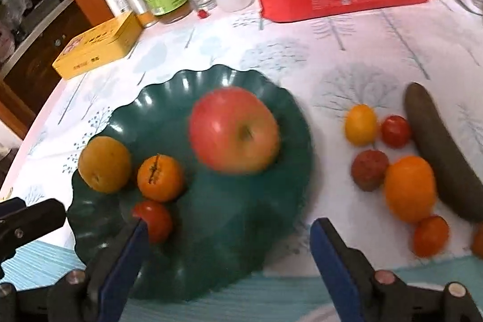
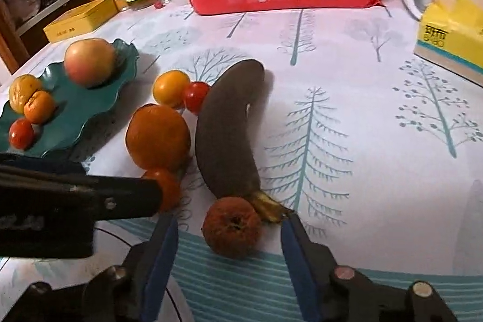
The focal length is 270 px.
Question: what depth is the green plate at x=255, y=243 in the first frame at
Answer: 17.7 cm

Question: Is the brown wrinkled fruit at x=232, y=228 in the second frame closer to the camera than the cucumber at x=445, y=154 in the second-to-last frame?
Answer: yes

